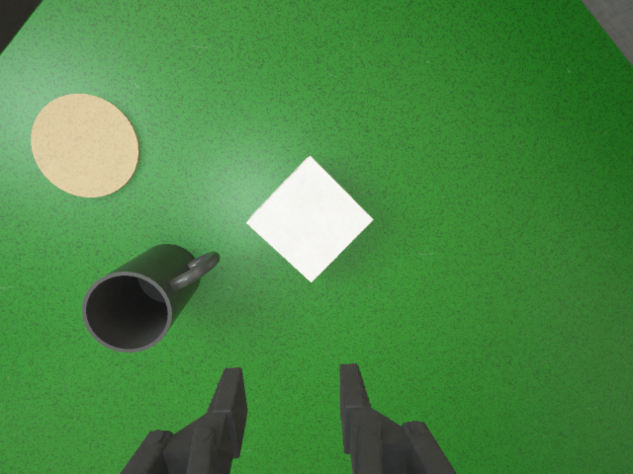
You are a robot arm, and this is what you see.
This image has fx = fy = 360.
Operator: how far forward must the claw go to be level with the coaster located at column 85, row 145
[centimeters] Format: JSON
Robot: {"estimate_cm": 24.6}
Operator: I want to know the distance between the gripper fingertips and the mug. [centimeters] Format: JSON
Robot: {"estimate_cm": 26.3}
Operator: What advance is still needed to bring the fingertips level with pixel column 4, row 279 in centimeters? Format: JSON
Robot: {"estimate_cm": 21.2}
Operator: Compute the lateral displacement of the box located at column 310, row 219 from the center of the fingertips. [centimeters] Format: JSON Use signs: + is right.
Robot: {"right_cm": 0.9}
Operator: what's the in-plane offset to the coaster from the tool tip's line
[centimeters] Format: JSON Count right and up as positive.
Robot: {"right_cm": -20.6, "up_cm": 5.7}
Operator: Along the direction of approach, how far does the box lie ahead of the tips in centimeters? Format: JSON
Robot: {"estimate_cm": 20.2}
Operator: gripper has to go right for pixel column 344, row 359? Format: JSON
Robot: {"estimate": true}
